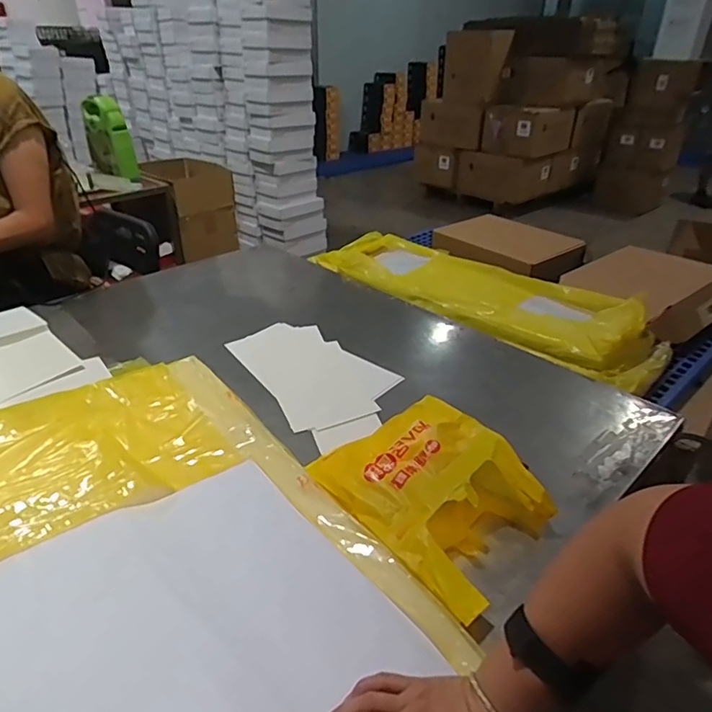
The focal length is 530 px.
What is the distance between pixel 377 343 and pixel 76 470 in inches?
25.99

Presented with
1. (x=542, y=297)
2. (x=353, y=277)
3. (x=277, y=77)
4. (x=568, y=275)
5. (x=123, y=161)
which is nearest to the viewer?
(x=542, y=297)

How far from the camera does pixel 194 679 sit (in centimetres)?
45.5

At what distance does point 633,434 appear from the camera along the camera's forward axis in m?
0.813

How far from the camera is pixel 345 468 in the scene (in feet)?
2.259

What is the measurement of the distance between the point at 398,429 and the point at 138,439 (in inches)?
14.37

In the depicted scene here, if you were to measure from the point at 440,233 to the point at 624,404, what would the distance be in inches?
36.24

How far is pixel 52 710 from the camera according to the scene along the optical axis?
42.8 centimetres

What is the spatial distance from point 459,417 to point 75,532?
479 mm

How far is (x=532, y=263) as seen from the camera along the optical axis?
1.450 metres

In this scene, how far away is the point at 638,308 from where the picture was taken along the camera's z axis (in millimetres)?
1076

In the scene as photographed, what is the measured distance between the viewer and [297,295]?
4.302ft

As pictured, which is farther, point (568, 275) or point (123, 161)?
point (123, 161)

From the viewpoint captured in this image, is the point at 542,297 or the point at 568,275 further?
the point at 568,275

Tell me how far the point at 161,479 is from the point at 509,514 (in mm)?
451

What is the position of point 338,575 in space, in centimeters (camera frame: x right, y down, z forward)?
(-1.9, 23.2, 55.5)

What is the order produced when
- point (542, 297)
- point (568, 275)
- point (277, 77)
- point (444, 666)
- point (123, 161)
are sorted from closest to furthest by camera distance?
point (444, 666), point (542, 297), point (568, 275), point (123, 161), point (277, 77)

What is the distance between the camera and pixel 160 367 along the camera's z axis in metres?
0.901

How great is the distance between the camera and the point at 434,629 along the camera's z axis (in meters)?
0.498

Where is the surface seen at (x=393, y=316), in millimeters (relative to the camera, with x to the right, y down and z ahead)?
(87, -94, 1229)

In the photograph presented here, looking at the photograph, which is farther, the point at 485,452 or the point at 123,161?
the point at 123,161

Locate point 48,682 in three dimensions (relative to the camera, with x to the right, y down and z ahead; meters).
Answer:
(-0.262, 0.279, 0.448)

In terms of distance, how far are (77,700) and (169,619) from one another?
9.2cm
